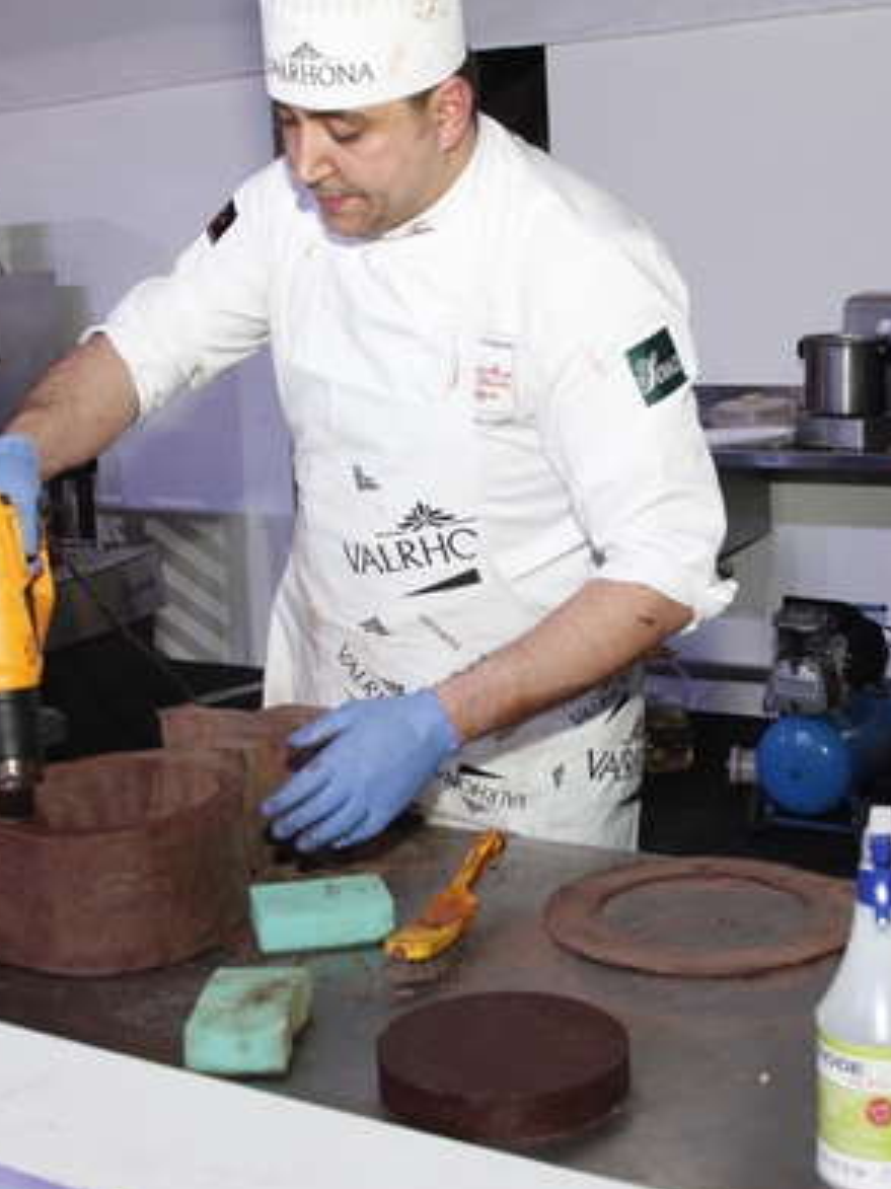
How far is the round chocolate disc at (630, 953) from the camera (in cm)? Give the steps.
Edges: (542, 917), (852, 917)
Actual size parallel to the image plane ≈ 26.4 cm
Size in pixels = 852 - 542 = 310 px
Focal length ≈ 1720 px
Distance = focal length · actual size / size in pixels = 1720 · 26.4 / 310 = 146.5 cm
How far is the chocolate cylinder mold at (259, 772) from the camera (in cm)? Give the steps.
Edges: (257, 710), (257, 877)
Actual size parallel to the image plane ≈ 16.2 cm
Size in pixels = 877 - 710 = 167 px
Distance = focal length · actual size / size in pixels = 1720 · 16.2 / 167 = 166.9 cm
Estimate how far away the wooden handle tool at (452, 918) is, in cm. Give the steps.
Edges: (507, 843), (389, 974)
Actual size parallel to the image plane ≈ 14.5 cm
Size in pixels = √((507 - 389)² + (974 - 843)²) = 176 px
Distance = focal length · actual size / size in pixels = 1720 · 14.5 / 176 = 141.7 cm
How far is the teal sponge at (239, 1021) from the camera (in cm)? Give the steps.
Edges: (186, 1022), (308, 1022)
Actual size parallel to the image plane ≈ 9.0 cm
Size in pixels = 308 - 186 = 122 px
Distance = focal length · actual size / size in pixels = 1720 · 9.0 / 122 = 126.9 cm
